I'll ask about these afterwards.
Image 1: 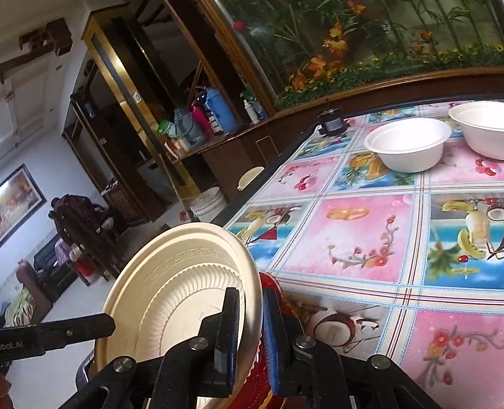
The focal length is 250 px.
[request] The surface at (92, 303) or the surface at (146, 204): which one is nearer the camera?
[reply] The surface at (92, 303)
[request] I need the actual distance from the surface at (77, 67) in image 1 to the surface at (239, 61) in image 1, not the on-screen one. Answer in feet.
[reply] 8 feet
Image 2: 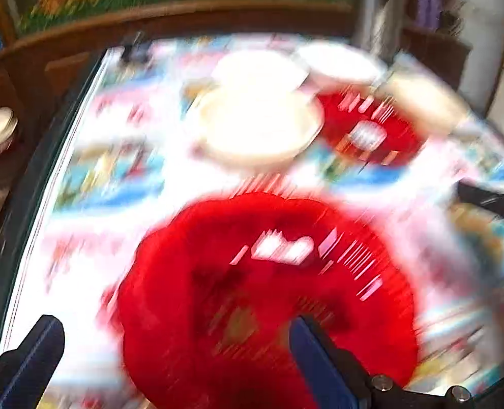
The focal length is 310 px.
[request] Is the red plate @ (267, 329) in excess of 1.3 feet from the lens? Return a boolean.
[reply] False
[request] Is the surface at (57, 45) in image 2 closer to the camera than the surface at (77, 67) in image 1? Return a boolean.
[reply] True
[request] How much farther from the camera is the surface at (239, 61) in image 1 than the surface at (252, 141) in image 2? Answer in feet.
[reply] 3 feet
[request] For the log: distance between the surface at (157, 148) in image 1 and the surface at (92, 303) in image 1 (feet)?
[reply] 6 feet
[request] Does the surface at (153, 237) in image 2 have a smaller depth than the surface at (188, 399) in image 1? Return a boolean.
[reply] False
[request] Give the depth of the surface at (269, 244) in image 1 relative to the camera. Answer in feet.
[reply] 1 foot
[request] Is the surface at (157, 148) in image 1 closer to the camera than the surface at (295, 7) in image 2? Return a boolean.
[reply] False
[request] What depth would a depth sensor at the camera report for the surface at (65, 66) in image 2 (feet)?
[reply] 4 feet
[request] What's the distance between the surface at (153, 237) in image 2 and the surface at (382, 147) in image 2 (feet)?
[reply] 1 foot
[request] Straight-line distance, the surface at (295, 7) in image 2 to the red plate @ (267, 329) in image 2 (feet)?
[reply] 5 feet
